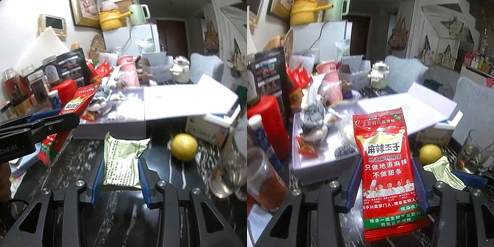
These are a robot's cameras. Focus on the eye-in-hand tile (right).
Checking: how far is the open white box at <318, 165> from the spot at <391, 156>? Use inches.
6.7
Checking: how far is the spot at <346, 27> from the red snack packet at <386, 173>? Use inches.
43.7
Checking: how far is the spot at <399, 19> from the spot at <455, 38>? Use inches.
47.0
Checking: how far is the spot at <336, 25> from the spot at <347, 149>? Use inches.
39.0
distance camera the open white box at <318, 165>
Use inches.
9.0
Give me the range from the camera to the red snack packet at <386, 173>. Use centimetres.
11.0
